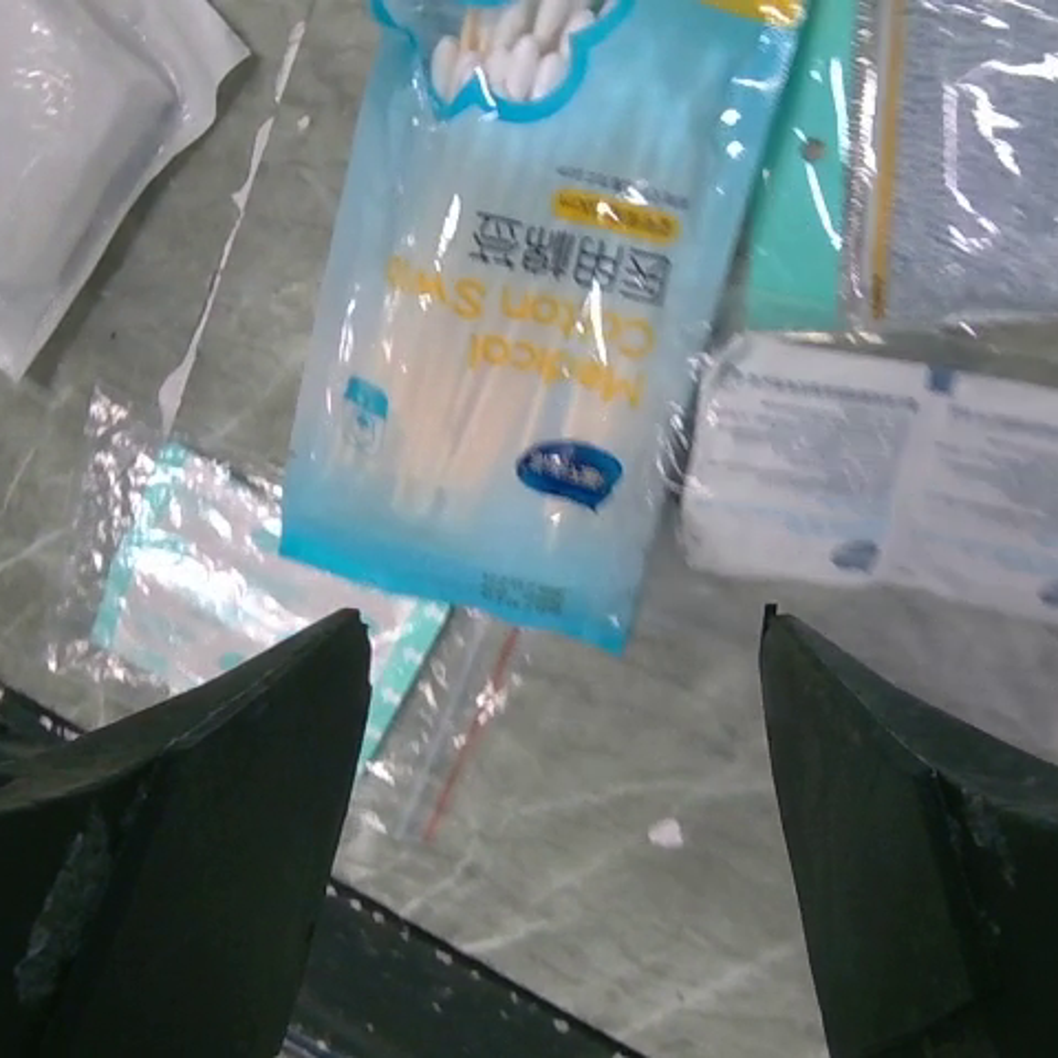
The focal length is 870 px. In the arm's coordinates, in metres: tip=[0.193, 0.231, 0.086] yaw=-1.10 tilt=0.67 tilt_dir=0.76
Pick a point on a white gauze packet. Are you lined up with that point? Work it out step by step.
White gauze packet: at (27, 115)
Spot straight below the gripper: (633, 538)
Error right in the picture ≈ -0.137 m
Error up in the picture ≈ 0.098 m
Picture right, in the arm's axes = (cos(yaw), sin(yaw)) = (cos(-1.10), sin(-1.10)) = (0.454, -0.891)
Picture up, in the arm's axes = (-sin(yaw), cos(yaw)) = (0.891, 0.454)
Move = error right * picture right + error up * picture up = -0.137 * (0.454, -0.891) + 0.098 * (0.891, 0.454) = (0.025, 0.167) m
Target = tip + move = (0.193, 0.231) + (0.025, 0.167) = (0.218, 0.398) m
Distance to move = sqrt(0.025^2 + 0.167^2) = 0.169 m
Lined up (within 0.02 m)? 0.169 >= 0.02, so no
